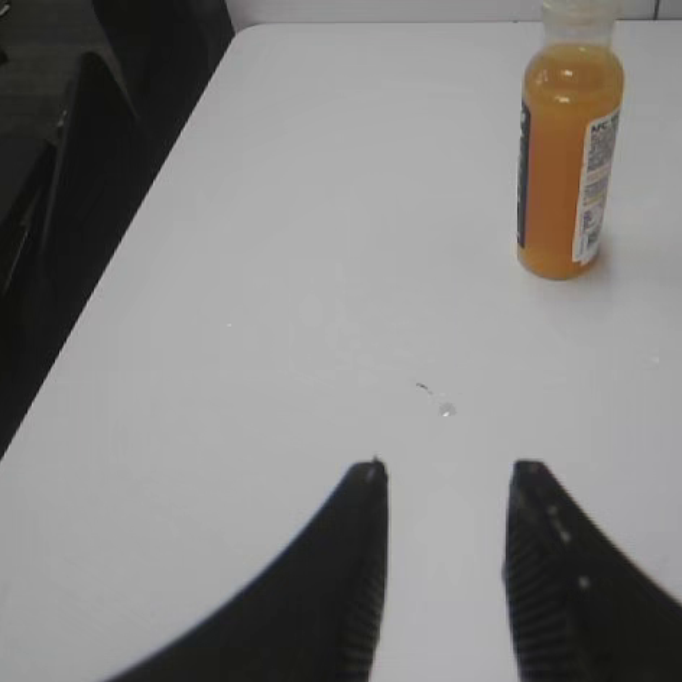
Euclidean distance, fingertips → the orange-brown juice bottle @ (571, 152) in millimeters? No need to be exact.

284 mm

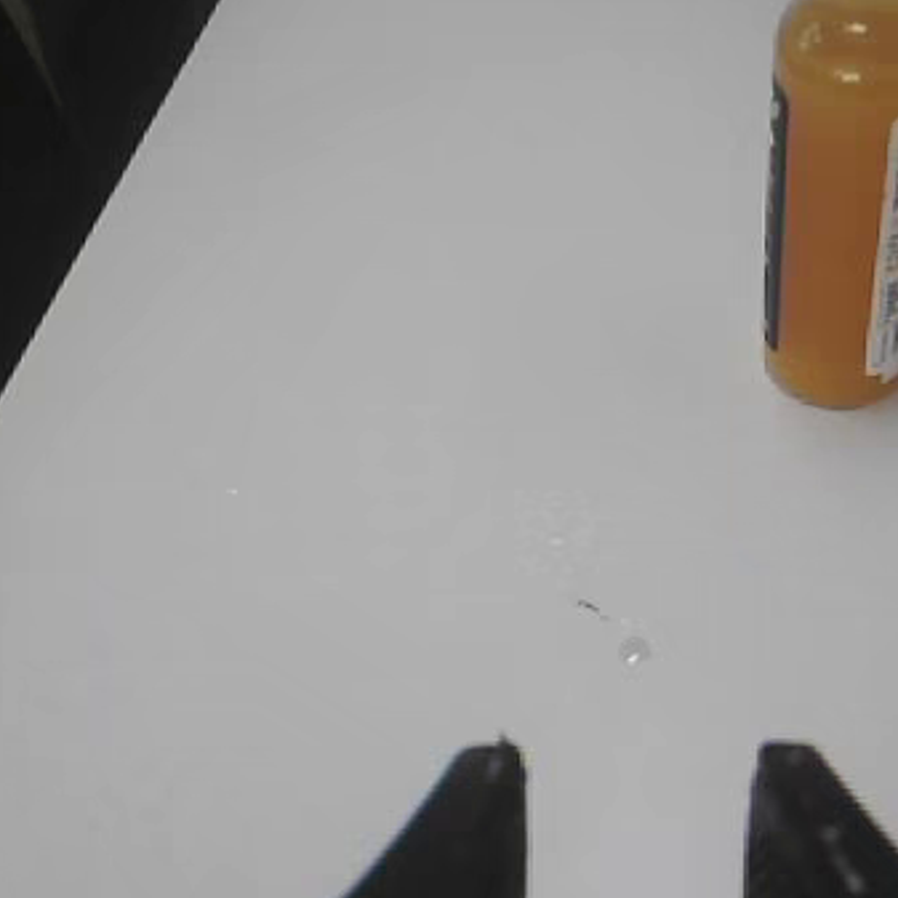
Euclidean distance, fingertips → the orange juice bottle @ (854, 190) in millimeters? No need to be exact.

286 mm

